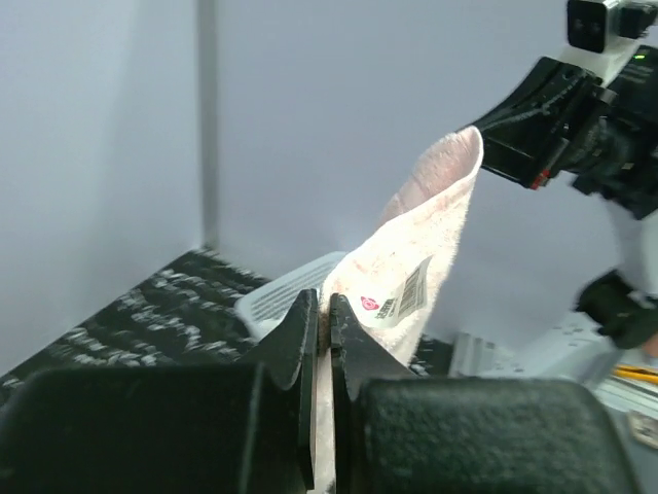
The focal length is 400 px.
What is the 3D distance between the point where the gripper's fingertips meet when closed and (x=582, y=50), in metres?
0.309

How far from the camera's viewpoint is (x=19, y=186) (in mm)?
629

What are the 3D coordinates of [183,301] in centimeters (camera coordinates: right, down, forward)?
(-34.2, 11.7, 93.1)

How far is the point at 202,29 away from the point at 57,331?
0.706 m

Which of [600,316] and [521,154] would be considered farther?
[600,316]

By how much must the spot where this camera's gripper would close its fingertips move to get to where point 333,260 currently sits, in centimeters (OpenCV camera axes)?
(1.0, 0.6, 85.6)

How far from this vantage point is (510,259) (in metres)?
0.858

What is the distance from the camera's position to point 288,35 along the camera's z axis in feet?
2.691

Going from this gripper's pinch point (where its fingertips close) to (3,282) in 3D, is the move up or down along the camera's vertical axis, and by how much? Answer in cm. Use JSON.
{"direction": "down", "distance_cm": 3.3}

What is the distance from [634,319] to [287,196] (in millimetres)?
739

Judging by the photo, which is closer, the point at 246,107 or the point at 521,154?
the point at 521,154

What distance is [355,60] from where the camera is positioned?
793mm

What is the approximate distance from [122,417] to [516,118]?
0.353 metres

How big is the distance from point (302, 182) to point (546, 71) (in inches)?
27.34

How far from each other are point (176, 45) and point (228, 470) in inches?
38.24

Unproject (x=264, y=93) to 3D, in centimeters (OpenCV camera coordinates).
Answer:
(-14.8, -35.5, 90.0)

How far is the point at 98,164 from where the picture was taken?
2.464 feet

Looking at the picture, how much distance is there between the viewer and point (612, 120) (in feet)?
1.192

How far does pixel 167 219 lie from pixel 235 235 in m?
0.202

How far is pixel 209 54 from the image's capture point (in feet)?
2.959

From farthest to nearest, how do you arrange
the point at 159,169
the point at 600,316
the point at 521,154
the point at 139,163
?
the point at 159,169 > the point at 139,163 > the point at 600,316 > the point at 521,154

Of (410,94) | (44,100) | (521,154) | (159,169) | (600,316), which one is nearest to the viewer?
(521,154)

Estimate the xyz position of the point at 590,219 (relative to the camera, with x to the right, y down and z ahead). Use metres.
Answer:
(0.497, -0.059, 0.758)

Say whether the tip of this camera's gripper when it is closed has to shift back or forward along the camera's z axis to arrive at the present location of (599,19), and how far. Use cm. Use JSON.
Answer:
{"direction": "forward", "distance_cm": 13.3}

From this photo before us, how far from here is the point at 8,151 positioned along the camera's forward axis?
600mm

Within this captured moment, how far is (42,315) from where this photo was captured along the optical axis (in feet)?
2.440

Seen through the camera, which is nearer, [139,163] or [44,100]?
[44,100]
